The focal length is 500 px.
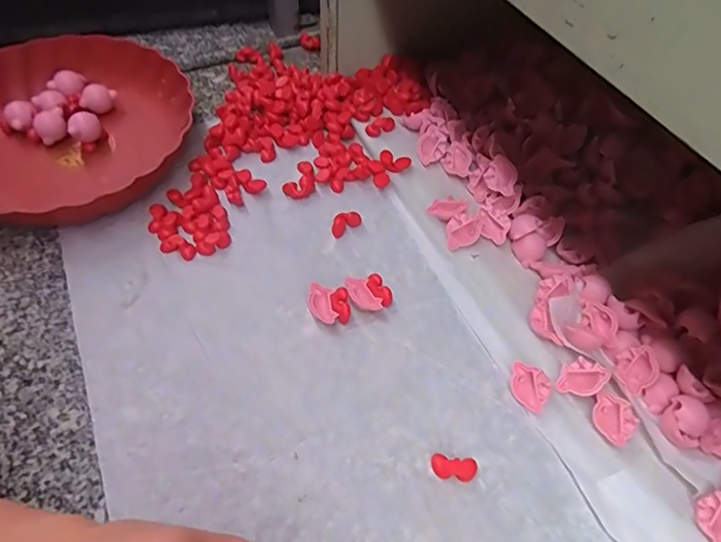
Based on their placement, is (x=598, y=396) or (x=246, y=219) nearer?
(x=598, y=396)

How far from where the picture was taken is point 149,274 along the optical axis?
430 mm

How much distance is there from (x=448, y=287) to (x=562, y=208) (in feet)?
0.424

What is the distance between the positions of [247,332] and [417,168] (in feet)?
0.769

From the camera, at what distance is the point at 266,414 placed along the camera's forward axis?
14.61 inches

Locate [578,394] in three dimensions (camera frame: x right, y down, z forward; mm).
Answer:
(162, 92, 373)

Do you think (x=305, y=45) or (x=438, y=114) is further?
(x=305, y=45)

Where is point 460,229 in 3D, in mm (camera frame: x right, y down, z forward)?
(88, -36, 445)

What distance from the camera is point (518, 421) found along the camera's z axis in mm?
379

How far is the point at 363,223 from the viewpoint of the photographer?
0.478m

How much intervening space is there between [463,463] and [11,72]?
614mm

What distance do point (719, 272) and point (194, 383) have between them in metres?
0.427

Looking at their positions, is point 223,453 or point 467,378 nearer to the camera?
point 223,453

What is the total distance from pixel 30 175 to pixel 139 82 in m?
0.152

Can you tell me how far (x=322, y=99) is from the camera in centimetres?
52.8

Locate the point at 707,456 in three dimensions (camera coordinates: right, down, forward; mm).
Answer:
(238, 128, 347)

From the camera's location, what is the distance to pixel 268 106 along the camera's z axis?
1.756 ft

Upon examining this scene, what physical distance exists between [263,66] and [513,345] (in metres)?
0.424

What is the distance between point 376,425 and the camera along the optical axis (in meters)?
0.372

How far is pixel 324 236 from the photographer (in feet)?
1.536

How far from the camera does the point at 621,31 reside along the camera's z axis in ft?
0.759

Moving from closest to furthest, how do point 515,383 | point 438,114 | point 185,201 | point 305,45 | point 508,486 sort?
1. point 508,486
2. point 515,383
3. point 185,201
4. point 438,114
5. point 305,45

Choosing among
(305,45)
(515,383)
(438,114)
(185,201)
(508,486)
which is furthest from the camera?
(305,45)
